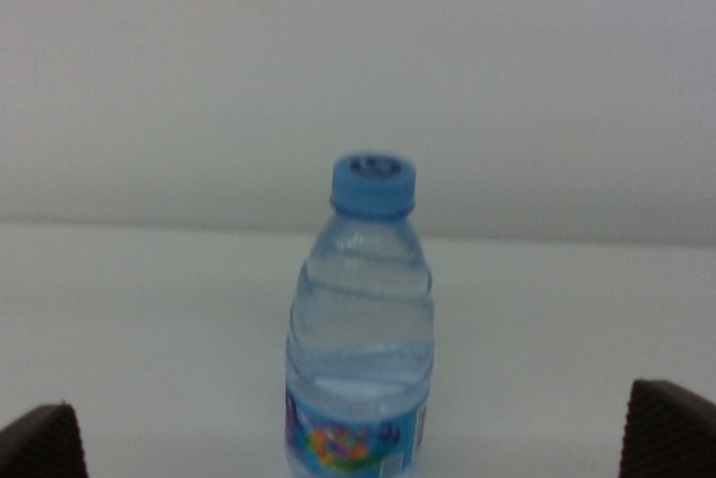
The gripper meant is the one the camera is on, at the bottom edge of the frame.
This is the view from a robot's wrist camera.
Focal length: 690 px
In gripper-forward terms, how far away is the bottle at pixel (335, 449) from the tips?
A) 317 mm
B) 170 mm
B)
